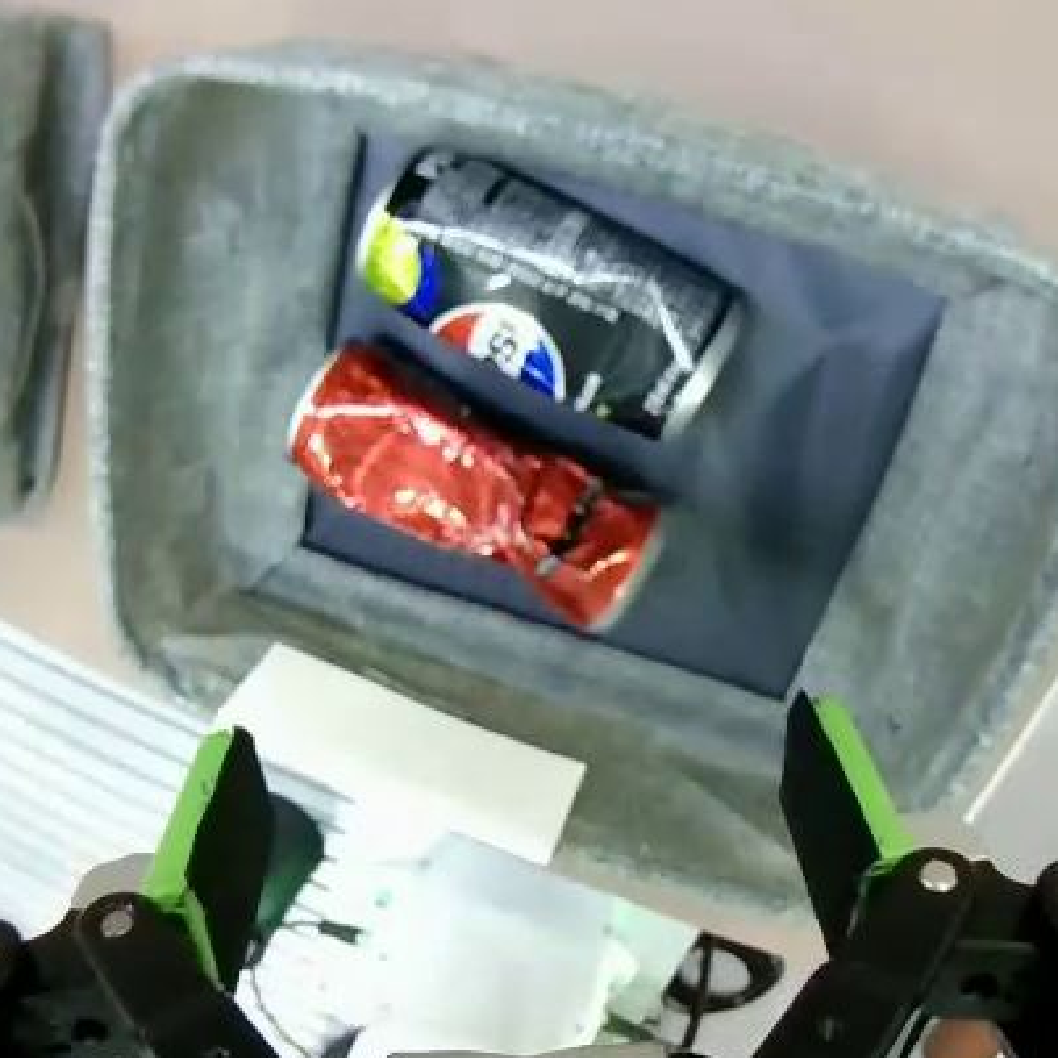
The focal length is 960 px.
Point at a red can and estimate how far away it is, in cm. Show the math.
Location: (469, 485)
Edge pixels: (306, 397), (636, 583)
Apparent span = √((636 - 306)² + (583 - 397)²) = 379 px
Physical span ≈ 12.7 cm
Depth = focal length × physical span / apparent span = 960 × 12.7 / 379 = 32.2 cm
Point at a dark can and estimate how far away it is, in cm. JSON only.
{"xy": [561, 301], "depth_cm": 29.2}
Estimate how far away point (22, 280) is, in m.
0.338
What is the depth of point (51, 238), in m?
0.347
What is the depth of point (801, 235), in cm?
29.0
